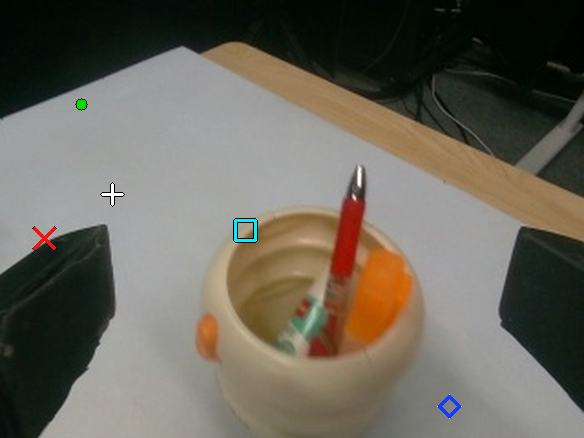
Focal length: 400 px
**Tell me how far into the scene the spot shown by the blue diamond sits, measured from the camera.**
Around 238 mm.

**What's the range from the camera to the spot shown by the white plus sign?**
Around 343 mm.

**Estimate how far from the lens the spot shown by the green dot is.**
Around 436 mm.

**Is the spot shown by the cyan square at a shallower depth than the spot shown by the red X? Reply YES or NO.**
YES.

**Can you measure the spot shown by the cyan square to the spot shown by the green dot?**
Around 353 mm.

